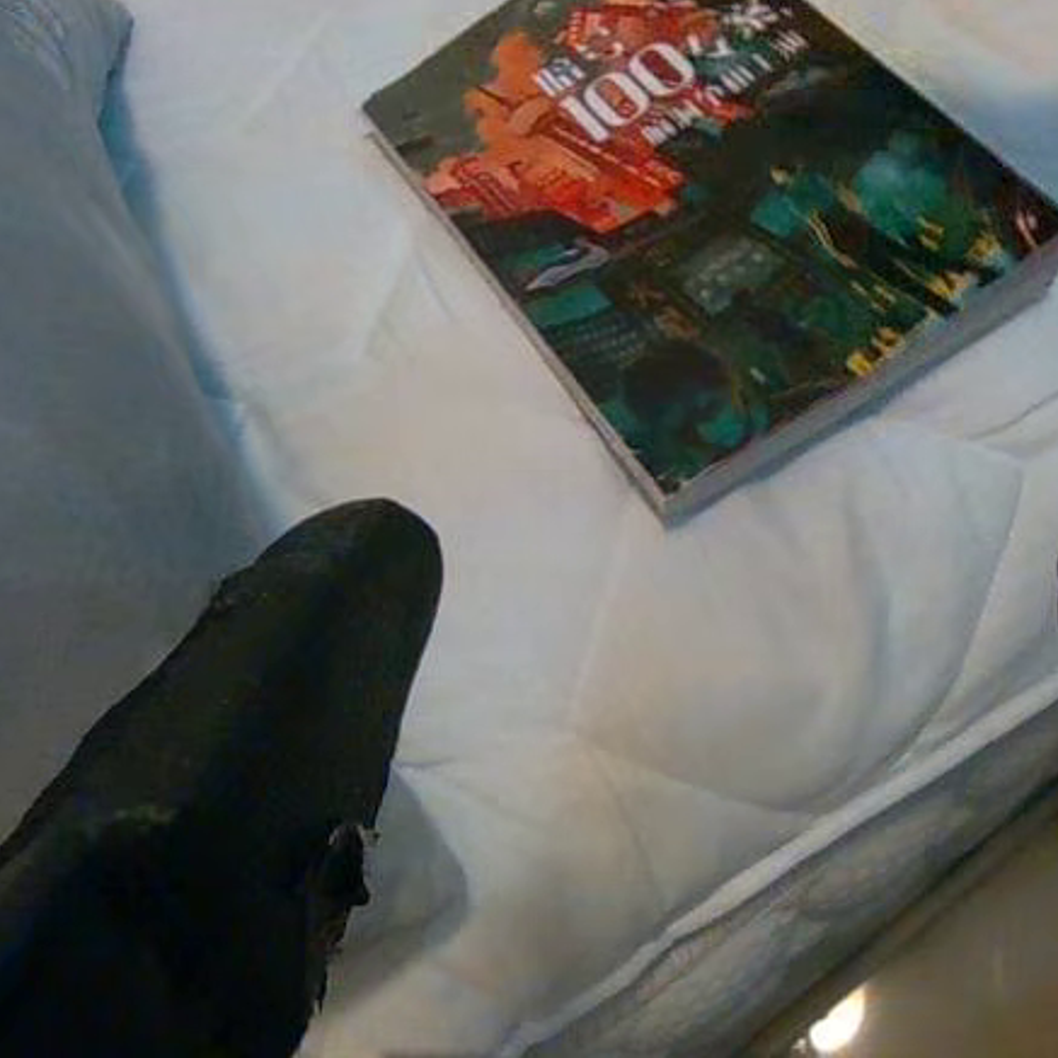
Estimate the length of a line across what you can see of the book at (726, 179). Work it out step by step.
Physical size ≈ 14.5 cm
Opposite edges: (526, 330), (883, 63)
Apparent size = √((883 - 526)² + (330 - 63)²) = 446 px
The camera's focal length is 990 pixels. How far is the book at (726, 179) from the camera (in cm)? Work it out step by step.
Depth = focal length × physical size / apparent size = 990 × 14.5 / 446 = 32.2 cm
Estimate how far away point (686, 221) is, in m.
0.30
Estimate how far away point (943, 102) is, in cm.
34.3
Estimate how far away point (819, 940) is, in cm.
35.3
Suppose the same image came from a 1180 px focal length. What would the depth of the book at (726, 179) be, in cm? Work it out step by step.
Depth = focal length × physical size / apparent size = 1180 × 14.5 / 446 = 38.4 cm
